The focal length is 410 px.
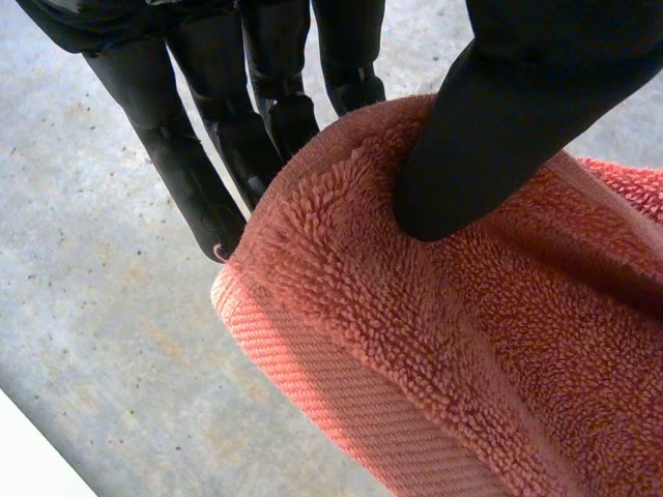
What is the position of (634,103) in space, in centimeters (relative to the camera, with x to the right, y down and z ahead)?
(56.6, -28.0, 75.5)

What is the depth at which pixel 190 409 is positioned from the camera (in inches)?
24.99

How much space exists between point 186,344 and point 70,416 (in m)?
0.206

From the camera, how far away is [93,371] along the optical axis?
0.647 meters

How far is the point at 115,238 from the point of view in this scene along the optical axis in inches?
27.49

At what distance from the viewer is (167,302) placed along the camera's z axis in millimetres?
673

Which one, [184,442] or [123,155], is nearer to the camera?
[184,442]

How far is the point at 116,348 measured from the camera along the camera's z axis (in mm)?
655

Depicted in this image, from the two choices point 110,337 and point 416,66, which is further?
point 416,66

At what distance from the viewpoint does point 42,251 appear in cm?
69.3

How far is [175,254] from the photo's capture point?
0.691m

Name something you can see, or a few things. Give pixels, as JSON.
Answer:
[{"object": "towel", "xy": [466, 343]}]

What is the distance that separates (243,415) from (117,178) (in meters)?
0.468

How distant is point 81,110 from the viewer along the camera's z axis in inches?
29.79

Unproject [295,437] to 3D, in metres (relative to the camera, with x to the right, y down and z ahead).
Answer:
(-0.057, 0.287, 0.626)

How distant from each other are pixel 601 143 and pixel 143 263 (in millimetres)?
844

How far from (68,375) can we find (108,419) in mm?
98
